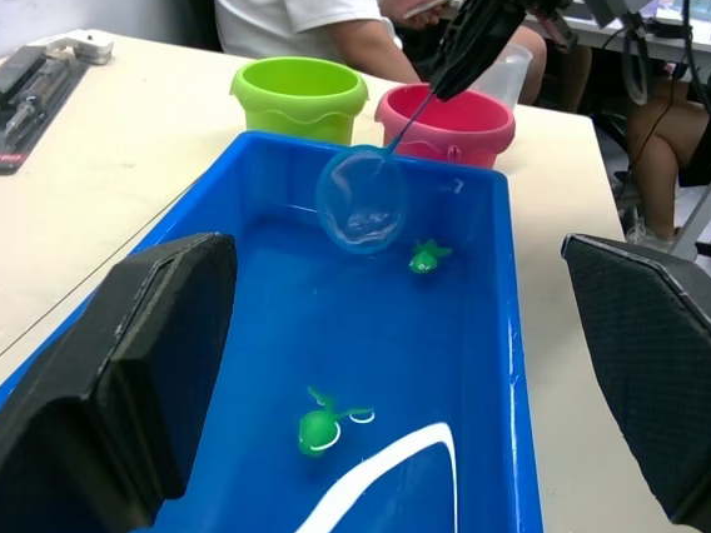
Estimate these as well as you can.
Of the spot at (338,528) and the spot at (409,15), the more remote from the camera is the spot at (409,15).
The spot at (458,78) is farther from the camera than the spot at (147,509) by 273 mm.
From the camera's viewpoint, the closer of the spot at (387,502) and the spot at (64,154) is the spot at (387,502).
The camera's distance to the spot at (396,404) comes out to 259 mm.
